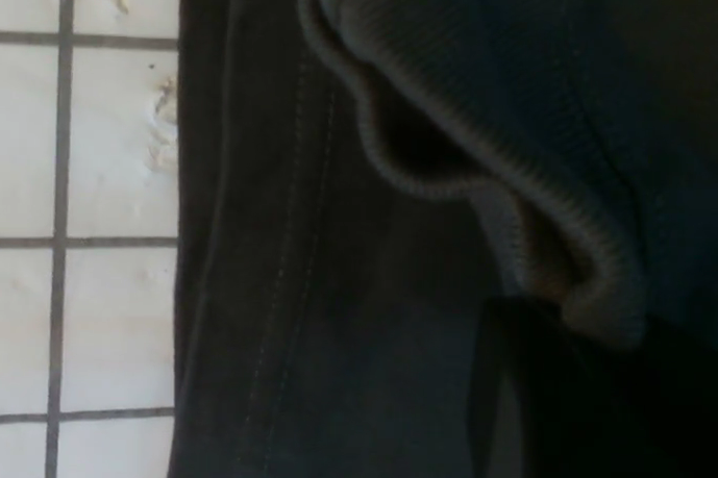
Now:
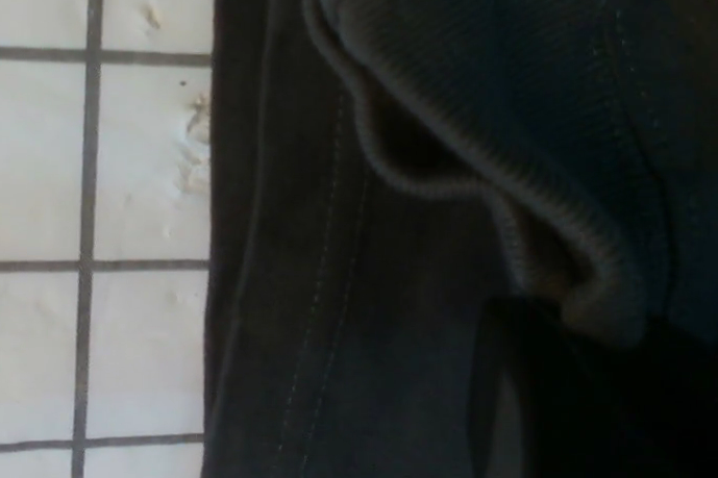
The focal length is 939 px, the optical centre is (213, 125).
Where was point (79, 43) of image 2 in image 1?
[52, 27]
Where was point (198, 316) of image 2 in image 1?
[168, 291]
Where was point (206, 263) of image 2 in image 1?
[175, 241]
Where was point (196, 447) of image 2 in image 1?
[167, 420]
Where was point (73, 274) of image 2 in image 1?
[47, 250]
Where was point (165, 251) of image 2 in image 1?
[135, 228]
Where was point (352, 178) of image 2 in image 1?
[312, 156]
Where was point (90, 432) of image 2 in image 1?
[64, 406]
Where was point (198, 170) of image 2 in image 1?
[166, 150]
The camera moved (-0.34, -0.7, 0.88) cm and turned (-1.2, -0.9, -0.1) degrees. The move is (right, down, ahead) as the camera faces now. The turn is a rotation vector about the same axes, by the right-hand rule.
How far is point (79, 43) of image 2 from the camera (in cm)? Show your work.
Same point in image 1: (52, 27)
Lens distortion: small
With the camera's turn undone = (52, 27) rotated by (1.2, 0.9, 0.1) degrees = (67, 7)
Parallax in y = 7 - 43 = -36 px
Pixels from centre = 7 - 125 = -118 px
Depth = (focal length * move down - pixels from centre * move ahead) / parallax = (939 * (-0.7) - (-118) * 0.88) / (-36) = (-657.3 - (-103.84)) / (-36) = -553.46 / (-36) = 15.4 cm
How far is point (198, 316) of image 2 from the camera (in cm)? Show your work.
Same point in image 1: (168, 291)
Lens distortion: small
With the camera's turn undone = (168, 291) rotated by (1.2, 0.9, 0.1) degrees = (183, 271)
Parallax in y = 271 - 316 = -45 px
Pixels from centre = 271 - 125 = 146 px
Depth = (focal length * move down - pixels from centre * move ahead) / parallax = (939 * (-0.7) - 146 * 0.88) / (-45) = (-657.3 - 128.48) / (-45) = -785.78 / (-45) = 17.5 cm
